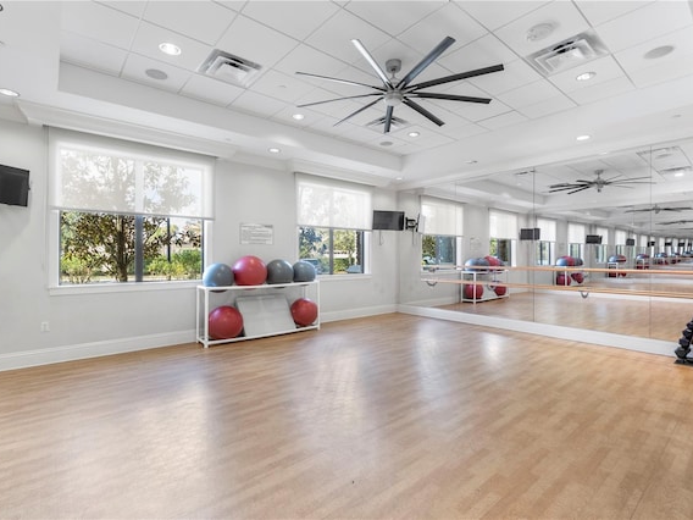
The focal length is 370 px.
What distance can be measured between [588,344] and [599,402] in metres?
2.52

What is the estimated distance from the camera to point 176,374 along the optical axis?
4367 mm

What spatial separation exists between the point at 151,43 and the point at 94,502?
3.99 metres

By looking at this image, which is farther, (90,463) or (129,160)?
(129,160)

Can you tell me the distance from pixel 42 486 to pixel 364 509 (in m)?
1.95

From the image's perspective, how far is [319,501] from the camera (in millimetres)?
2093

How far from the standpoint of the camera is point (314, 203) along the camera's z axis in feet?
24.7

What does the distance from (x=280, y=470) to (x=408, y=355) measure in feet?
9.82

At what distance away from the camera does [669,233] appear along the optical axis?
17.3 feet

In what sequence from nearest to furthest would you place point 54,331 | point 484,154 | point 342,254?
point 54,331
point 484,154
point 342,254

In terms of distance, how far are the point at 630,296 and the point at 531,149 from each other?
8.94 feet

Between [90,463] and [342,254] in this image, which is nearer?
[90,463]

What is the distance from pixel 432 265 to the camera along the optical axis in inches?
326

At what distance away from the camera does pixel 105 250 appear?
5401 mm

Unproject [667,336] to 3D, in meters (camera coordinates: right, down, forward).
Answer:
(4.40, 1.04, 4.94)

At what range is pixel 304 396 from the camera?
366 centimetres

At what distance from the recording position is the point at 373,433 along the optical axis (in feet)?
9.41

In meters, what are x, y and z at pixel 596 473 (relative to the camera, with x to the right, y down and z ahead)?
(1.60, 1.36, 2.33)

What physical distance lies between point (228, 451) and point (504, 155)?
6088 millimetres

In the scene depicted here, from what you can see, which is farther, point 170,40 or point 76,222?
point 76,222

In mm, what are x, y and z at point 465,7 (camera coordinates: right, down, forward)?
(1034, -2184, 3168)

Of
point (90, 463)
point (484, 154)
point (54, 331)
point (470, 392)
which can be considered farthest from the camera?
point (484, 154)

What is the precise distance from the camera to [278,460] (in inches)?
98.5
